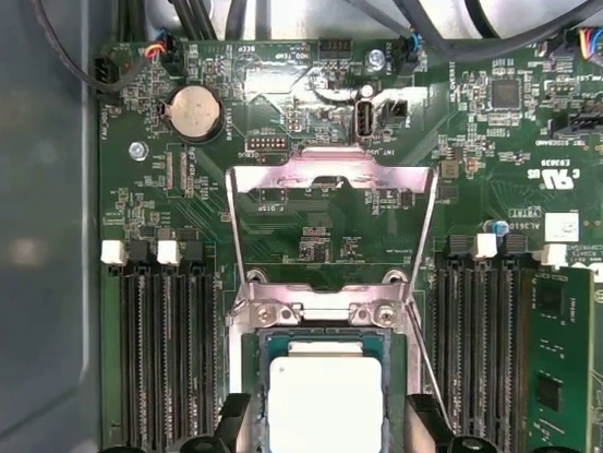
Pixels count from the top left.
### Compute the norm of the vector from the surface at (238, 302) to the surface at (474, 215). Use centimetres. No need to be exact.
That's roughly 10 centimetres.

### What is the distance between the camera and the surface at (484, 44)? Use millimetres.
166 millimetres or so.

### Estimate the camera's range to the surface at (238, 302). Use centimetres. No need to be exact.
About 17 centimetres.

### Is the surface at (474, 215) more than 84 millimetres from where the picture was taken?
Yes.

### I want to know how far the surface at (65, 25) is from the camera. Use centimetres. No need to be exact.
Around 16 centimetres.

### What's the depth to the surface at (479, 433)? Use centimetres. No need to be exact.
17 centimetres from the camera.

